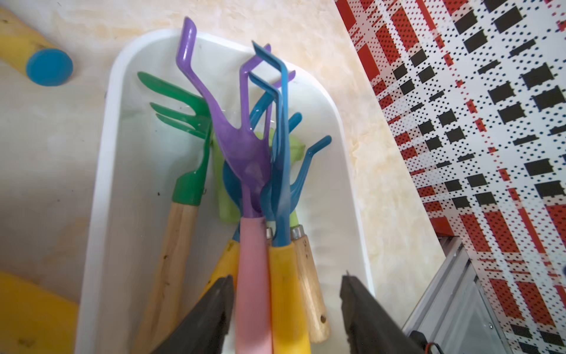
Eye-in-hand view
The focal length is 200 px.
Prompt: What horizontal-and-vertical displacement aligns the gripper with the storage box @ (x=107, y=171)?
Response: Left: 3.1in; up: 1.9in

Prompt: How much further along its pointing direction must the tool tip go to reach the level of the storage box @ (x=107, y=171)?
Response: 0.7in

